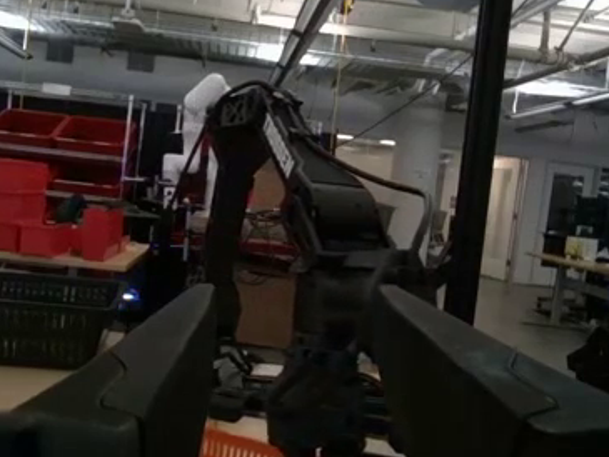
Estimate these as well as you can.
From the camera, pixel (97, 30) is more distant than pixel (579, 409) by 4.66 m.
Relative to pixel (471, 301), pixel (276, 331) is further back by 2.09 m.
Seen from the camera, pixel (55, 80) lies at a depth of 4.96 m.
